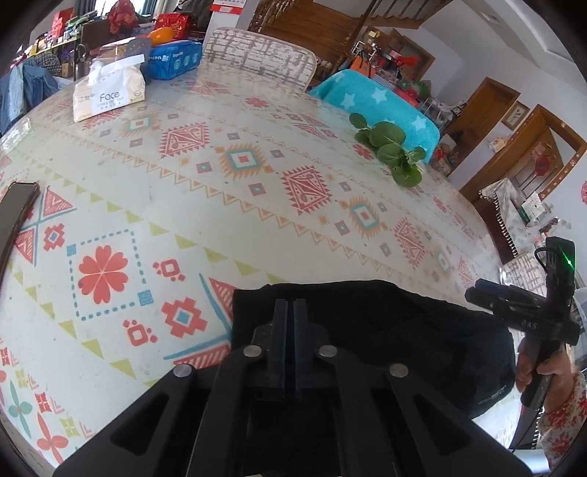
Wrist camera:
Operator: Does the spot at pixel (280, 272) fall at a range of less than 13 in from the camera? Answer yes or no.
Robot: Yes.
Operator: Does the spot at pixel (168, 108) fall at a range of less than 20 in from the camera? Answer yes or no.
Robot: Yes.
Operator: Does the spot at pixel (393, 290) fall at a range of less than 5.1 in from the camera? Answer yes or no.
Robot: No.
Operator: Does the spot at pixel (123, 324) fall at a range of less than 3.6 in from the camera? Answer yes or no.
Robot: No.
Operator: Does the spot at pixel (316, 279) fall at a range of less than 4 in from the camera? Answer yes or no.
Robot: No.
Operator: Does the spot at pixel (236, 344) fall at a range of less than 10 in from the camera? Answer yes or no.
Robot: Yes.
